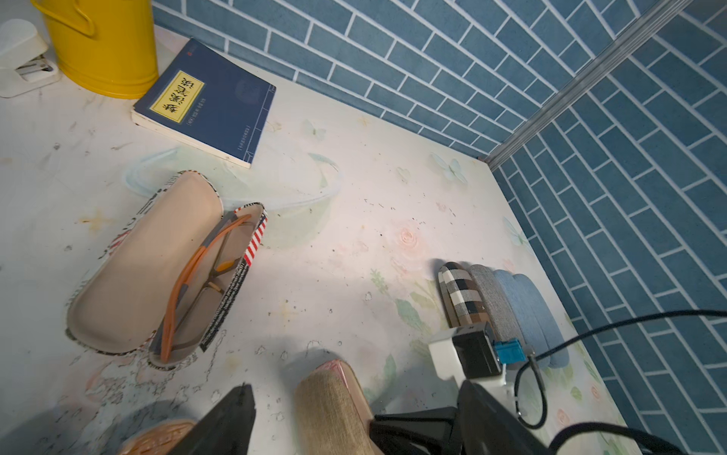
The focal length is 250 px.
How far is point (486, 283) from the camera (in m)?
0.416
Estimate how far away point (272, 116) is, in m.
0.407
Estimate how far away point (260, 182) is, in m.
0.336
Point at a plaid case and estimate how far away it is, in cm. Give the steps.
Position in the image: (458, 288)
Opposite edges: (444, 301), (478, 290)
Apparent size = sqrt((478 - 444)^2 + (301 - 290)^2) = 36 px
True size ≈ 5.8 cm
Distance from the camera = focal length * true size / apparent size = 250 * 5.8 / 36 = 40.3 cm
